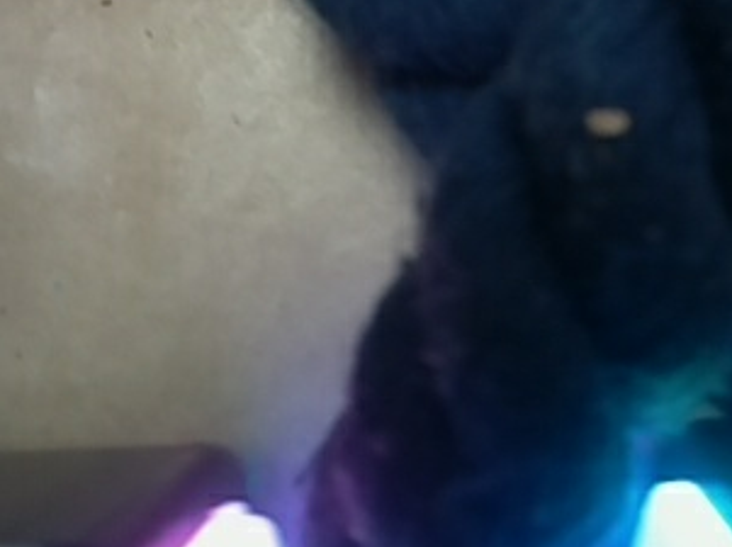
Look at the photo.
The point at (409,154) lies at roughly 59 millimeters from the camera.
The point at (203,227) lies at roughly 60 millimeters from the camera.
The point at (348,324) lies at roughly 60 millimeters from the camera.
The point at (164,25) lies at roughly 60 millimeters from the camera.
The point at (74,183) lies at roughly 61 millimeters from the camera.
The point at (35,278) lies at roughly 61 millimeters from the camera.
